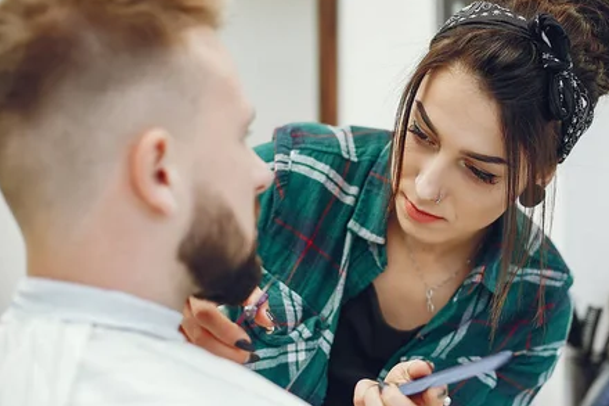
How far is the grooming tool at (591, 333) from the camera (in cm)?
184.8
